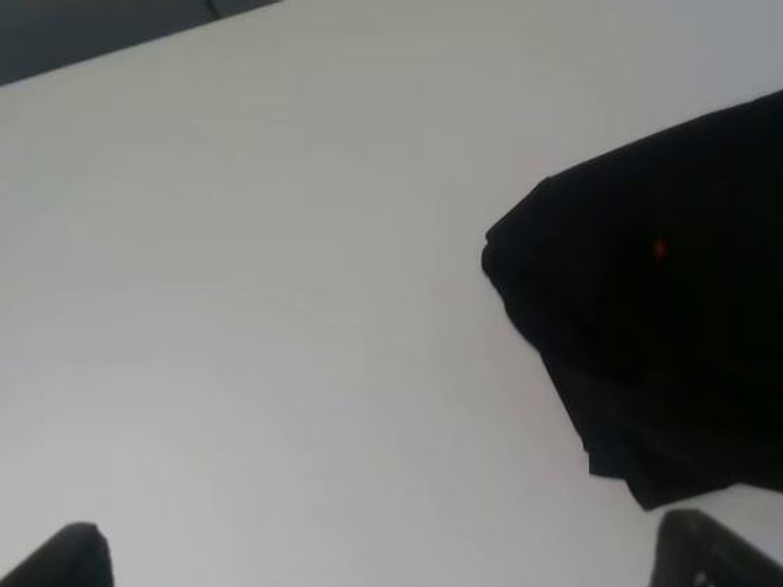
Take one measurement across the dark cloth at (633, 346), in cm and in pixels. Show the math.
Real size ≈ 17.8 cm
Edges: (633, 142), (633, 493)
Size in the image = 493 - 142 = 351 px
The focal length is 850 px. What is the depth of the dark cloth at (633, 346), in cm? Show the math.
Depth = focal length × real size / size in the image = 850 × 17.8 / 351 = 43.1 cm
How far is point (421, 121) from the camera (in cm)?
47.2
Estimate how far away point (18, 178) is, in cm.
50.8
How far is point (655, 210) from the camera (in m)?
0.437
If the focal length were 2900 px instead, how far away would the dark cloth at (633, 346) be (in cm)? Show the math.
Depth = focal length × real size / size in the image = 2900 × 17.8 / 351 = 147.1 cm
